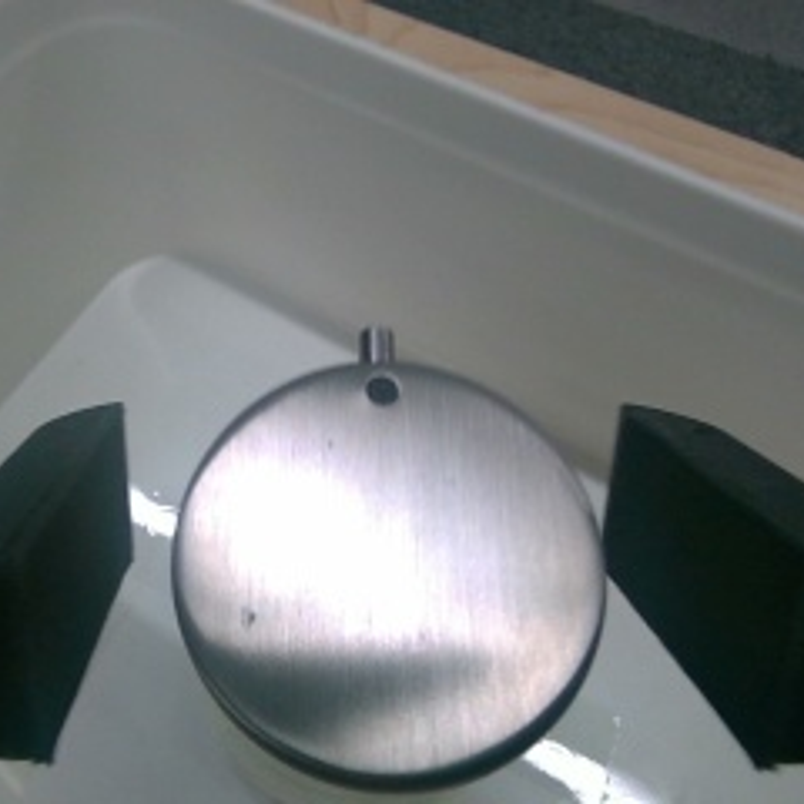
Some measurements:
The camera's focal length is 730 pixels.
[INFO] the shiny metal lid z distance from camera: 8.4 centimetres
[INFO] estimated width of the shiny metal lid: 4.9 centimetres
